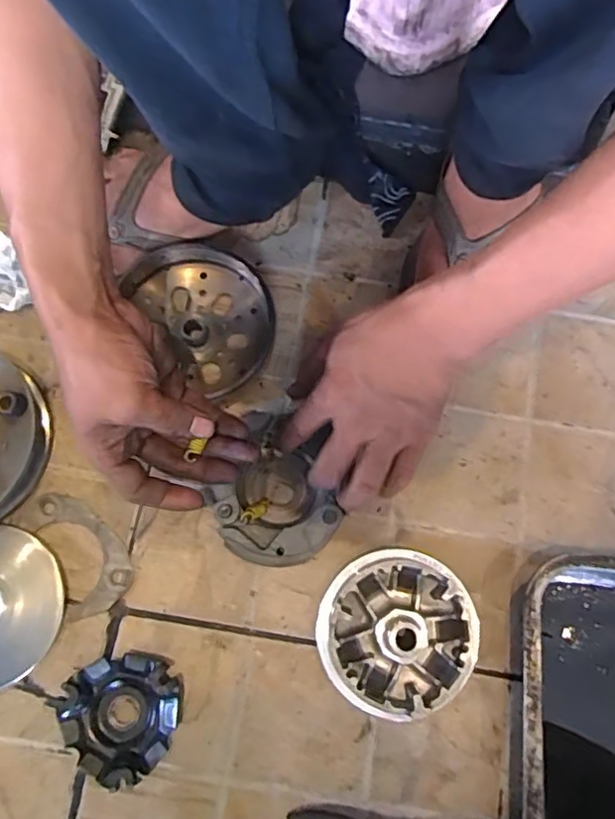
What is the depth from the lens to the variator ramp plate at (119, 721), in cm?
43.2
